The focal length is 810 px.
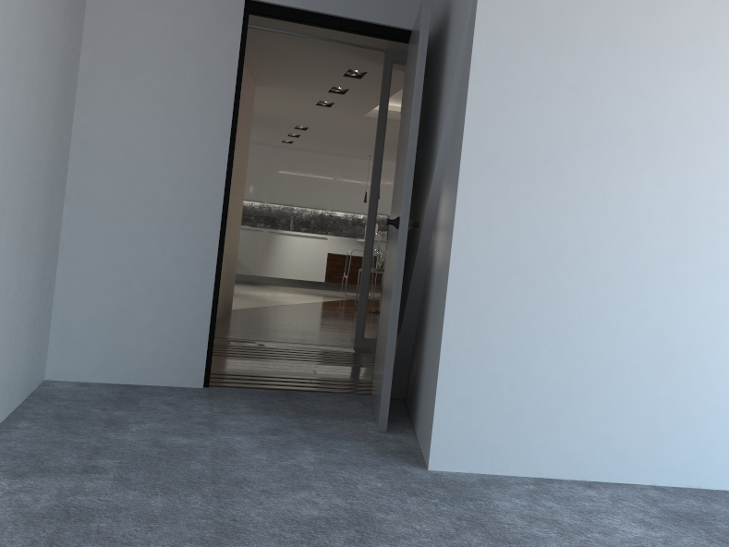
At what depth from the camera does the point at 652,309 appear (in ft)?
10.4

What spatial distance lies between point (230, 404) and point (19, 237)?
1297mm

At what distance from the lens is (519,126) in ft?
10.3

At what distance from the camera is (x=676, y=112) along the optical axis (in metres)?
3.15

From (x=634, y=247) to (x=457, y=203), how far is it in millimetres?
736

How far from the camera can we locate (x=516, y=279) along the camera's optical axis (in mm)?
3147

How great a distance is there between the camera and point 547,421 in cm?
317

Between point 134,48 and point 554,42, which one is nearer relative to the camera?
point 554,42

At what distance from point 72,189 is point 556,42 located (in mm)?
2551

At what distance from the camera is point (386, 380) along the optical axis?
12.3 ft

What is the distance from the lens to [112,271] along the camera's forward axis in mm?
4334

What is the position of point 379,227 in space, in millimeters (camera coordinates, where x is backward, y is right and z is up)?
(-6851, 129, 385)

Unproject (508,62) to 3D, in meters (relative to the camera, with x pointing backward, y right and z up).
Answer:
(-3.12, 0.56, 0.83)

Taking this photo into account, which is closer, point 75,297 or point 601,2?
point 601,2

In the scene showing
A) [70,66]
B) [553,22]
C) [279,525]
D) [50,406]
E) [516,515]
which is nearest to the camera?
[279,525]

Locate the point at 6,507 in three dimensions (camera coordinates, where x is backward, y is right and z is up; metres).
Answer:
(-2.41, -0.99, -0.65)

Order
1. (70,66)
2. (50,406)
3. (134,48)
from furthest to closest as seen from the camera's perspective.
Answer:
(134,48)
(70,66)
(50,406)

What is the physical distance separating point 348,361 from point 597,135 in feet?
10.6

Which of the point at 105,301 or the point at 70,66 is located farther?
the point at 105,301

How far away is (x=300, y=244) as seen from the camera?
48.7 ft

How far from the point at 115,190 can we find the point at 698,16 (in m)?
2.93

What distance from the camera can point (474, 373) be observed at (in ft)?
10.3

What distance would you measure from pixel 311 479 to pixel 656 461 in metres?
1.38
